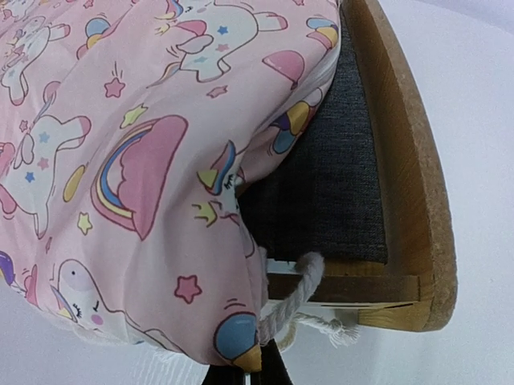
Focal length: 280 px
To grasp the pillow at (93,216), the jaws have to slide left.
The along-axis distance from the fingertips to the pillow at (93,216) works out to 0.015 m.
To aim directly at the pillow at (93,216), the end effector must shift, in its own camera frame, up.
